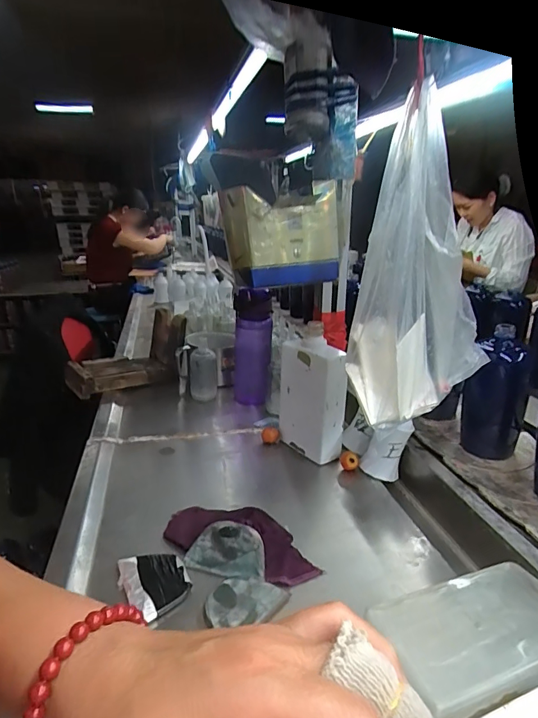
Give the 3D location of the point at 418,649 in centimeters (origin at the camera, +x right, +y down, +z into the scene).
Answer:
(11.5, 22.3, 33.4)

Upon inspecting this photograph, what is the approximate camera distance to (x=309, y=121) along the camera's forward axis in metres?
0.628

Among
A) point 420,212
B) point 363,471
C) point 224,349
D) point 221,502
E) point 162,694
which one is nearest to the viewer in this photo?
point 162,694

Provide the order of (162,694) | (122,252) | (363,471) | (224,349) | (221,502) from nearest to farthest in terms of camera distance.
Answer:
(162,694), (221,502), (363,471), (224,349), (122,252)

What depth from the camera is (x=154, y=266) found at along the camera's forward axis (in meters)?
2.690

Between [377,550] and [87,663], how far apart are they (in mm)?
394

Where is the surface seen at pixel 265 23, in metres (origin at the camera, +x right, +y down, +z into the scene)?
(-0.004, -0.443, 0.576)

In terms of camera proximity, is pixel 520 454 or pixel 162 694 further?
pixel 520 454

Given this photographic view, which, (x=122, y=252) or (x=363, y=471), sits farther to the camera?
(x=122, y=252)

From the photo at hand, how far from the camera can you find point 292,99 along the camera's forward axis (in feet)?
2.030

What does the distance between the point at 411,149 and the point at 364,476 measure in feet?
1.426

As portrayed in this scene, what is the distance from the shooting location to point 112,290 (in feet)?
8.379

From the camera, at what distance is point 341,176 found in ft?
2.120

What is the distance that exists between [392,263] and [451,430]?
38.9 cm

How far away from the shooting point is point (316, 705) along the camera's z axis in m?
0.150

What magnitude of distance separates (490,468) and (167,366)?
692 mm

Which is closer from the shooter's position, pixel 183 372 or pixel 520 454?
pixel 520 454

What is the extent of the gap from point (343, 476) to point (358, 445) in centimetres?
6.8

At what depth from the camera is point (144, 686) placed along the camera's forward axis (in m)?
0.159

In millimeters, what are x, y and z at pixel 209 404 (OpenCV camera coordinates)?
(-120, 92, 871)

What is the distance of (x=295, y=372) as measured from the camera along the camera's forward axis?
0.681 metres

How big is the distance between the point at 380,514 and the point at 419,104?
0.470 metres

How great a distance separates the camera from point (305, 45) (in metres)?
0.573
